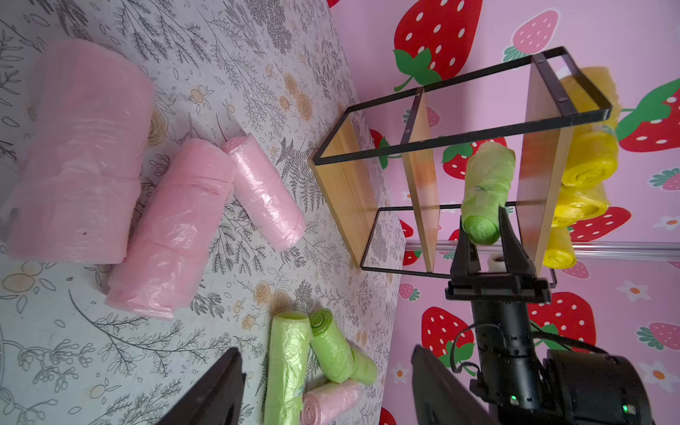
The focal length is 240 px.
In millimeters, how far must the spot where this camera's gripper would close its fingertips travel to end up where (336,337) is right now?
327

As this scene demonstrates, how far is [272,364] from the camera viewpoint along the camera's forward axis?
0.313 metres

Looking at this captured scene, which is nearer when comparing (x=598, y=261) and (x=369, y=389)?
(x=369, y=389)

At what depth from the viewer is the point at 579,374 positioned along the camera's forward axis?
21.7 centimetres

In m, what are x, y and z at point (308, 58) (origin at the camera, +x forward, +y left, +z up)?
(0.426, 0.041, 0.271)

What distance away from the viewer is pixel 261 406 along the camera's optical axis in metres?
0.317

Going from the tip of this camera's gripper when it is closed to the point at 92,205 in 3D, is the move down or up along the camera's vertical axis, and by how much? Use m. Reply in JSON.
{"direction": "up", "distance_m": 0.059}

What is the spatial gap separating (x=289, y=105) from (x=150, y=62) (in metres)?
0.191

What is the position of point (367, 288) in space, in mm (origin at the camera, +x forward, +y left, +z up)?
(625, -95, -167)

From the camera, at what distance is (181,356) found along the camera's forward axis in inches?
9.17

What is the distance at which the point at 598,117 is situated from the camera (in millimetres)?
232

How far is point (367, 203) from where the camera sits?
610 millimetres

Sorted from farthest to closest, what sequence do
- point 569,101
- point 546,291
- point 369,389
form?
point 369,389 → point 569,101 → point 546,291

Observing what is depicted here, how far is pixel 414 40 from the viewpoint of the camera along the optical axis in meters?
0.509

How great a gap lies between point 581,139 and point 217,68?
1.422ft

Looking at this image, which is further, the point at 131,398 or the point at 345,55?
the point at 345,55

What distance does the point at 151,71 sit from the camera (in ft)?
0.718

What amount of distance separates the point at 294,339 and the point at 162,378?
5.70 inches

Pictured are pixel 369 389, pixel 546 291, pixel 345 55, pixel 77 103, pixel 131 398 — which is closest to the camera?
pixel 77 103

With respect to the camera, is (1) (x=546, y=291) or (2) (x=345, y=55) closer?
(1) (x=546, y=291)

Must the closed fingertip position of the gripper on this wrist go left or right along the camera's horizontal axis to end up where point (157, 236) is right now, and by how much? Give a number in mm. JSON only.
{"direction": "left", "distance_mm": 134}

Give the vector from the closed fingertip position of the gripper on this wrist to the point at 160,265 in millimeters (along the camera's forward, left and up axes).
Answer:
(83, 128, 19)

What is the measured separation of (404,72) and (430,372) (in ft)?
2.057

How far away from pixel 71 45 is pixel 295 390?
368 millimetres

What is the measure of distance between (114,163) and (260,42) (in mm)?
263

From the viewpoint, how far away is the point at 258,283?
316mm

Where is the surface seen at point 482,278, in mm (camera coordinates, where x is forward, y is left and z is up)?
(255, -162, -59)
